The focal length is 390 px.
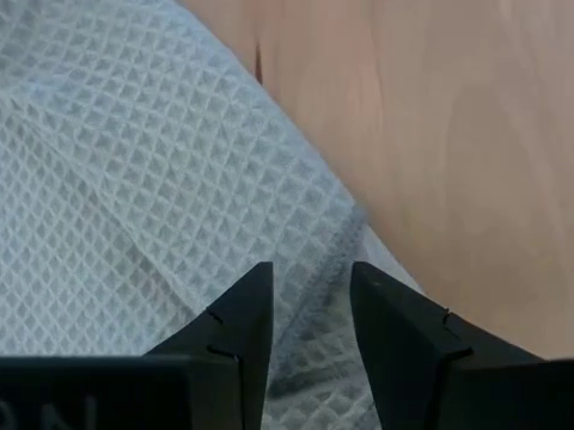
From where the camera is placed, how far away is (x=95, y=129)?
15.0 cm

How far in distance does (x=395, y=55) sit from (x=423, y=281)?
81 mm

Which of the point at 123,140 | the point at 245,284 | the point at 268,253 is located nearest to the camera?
the point at 245,284

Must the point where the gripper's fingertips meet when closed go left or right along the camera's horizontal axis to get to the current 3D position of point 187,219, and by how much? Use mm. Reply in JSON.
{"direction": "left", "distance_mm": 43}

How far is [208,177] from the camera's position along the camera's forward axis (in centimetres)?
14.0

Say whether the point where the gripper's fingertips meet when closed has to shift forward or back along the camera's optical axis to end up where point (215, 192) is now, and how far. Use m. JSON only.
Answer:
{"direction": "forward", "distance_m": 0.028}

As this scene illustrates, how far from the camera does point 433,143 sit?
136 millimetres

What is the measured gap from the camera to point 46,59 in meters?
0.161

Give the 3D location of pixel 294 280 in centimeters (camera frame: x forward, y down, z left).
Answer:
(12.4, 2.1, -0.2)

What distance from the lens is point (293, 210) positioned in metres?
0.128

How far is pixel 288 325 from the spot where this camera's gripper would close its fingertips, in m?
0.021

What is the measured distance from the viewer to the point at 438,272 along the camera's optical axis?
0.134 m

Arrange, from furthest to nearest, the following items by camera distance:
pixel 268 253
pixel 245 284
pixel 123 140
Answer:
pixel 123 140
pixel 268 253
pixel 245 284

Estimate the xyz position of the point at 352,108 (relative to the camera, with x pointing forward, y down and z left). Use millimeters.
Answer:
(143, -39, -24)

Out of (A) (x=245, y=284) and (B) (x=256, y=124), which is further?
(B) (x=256, y=124)

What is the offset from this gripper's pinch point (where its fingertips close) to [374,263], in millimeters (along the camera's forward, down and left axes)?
(17, -4, -22)

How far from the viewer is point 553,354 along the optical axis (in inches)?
4.93

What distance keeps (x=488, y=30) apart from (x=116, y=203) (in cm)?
14.7

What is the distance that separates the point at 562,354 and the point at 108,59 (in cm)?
19.6

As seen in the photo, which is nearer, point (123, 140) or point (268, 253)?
point (268, 253)

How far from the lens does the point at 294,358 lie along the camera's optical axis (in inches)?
4.97

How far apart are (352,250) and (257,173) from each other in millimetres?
41

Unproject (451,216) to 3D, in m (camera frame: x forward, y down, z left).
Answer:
(0.134, 0.001, -0.056)

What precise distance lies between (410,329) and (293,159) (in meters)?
0.077

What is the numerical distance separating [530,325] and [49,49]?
21.3 cm

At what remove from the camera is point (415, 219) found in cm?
13.6
